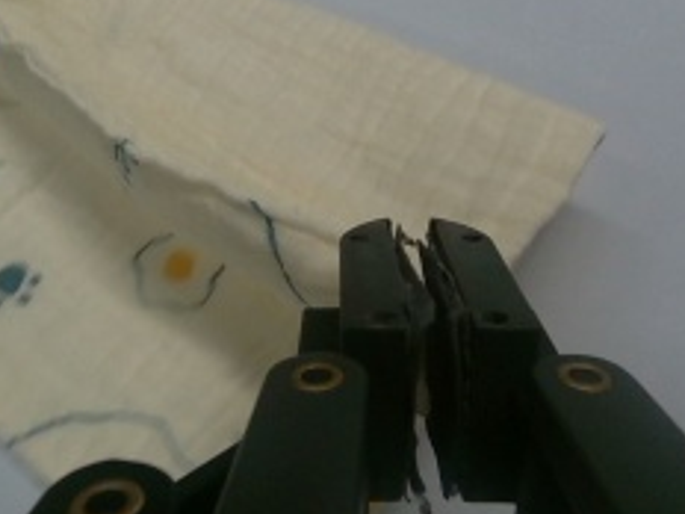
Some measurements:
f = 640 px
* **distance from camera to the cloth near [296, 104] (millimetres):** 221
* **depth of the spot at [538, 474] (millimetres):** 72
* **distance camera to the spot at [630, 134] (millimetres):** 201
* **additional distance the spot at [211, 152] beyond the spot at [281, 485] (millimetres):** 153
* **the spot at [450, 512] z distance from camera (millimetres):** 154
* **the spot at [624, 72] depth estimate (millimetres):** 216
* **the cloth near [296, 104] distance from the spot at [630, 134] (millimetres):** 110
